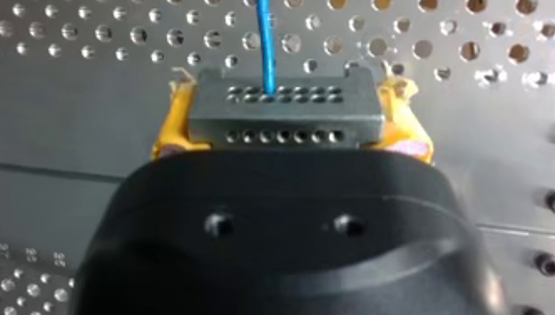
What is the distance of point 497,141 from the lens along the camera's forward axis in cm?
23.3

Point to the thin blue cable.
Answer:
(259,10)

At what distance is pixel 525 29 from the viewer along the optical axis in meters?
0.218

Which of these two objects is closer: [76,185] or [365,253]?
[365,253]

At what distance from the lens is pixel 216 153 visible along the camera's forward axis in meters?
0.092

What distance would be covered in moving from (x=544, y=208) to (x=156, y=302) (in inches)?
8.53

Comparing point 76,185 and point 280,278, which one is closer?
point 280,278

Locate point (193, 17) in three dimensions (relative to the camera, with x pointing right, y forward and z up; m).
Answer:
(-0.043, 0.252, 0.070)

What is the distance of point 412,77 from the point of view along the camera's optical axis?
233 mm

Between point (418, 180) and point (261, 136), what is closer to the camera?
point (418, 180)

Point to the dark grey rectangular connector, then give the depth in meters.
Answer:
[281,124], 0.122 meters

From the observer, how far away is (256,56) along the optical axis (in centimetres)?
24.6

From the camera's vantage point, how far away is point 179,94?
138 millimetres

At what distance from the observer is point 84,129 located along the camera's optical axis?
0.278 meters

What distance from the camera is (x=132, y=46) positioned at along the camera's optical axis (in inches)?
10.20

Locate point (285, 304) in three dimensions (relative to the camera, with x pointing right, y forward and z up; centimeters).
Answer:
(0.1, 6.7, -2.0)

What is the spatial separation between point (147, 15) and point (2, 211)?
157 mm

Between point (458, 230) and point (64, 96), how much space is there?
0.813ft

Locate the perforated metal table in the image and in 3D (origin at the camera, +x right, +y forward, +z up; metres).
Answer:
[39,44], at (-0.129, 0.271, 0.061)

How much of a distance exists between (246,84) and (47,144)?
0.198 meters
